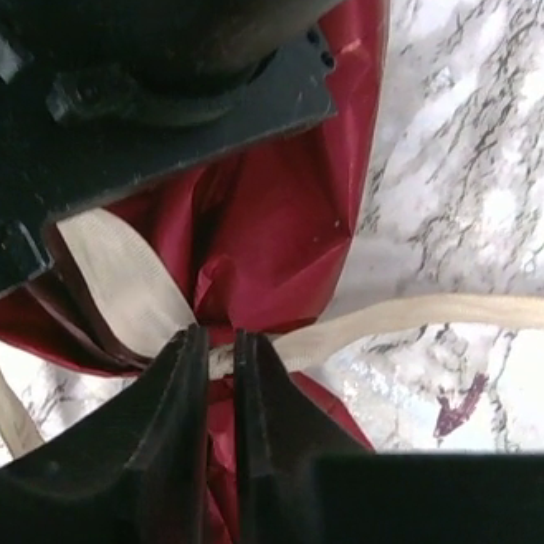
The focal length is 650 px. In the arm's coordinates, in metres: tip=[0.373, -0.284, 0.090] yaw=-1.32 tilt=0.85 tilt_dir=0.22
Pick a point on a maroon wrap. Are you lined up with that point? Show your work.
Maroon wrap: at (248, 230)
Going straight down, the gripper lands at: (222, 330)
Error right in the picture ~ 0.007 m
Error up in the picture ~ 0.027 m
Picture right, in the arm's axes = (cos(yaw), sin(yaw)) = (cos(-1.32), sin(-1.32)) = (0.248, -0.969)
Picture up, in the arm's axes = (-sin(yaw), cos(yaw)) = (0.969, 0.248)
Move = error right * picture right + error up * picture up = 0.007 * (0.248, -0.969) + 0.027 * (0.969, 0.248) = (0.028, 0.000) m
Goal = tip + move = (0.373, -0.284) + (0.028, 0.000) = (0.401, -0.284) m
Distance to move = sqrt(0.028**2 + 0.000**2) = 0.028 m
Lined up (within 0.02 m)? 0.028 >= 0.02, so no
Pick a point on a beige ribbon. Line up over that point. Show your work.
Beige ribbon: at (141, 305)
Going straight down, the gripper lands at: (222, 330)
Error right in the picture ~ -0.021 m
Error up in the picture ~ 0.006 m
Picture right, in the arm's axes = (cos(yaw), sin(yaw)) = (cos(-1.32), sin(-1.32)) = (0.248, -0.969)
Picture up, in the arm's axes = (-sin(yaw), cos(yaw)) = (0.969, 0.248)
Move = error right * picture right + error up * picture up = -0.021 * (0.248, -0.969) + 0.006 * (0.969, 0.248) = (0.001, 0.022) m
Goal = tip + move = (0.373, -0.284) + (0.001, 0.022) = (0.374, -0.262) m
Distance to move = sqrt(0.001**2 + 0.022**2) = 0.022 m
Lined up before the move (within 0.02 m)? 0.022 >= 0.02, so no
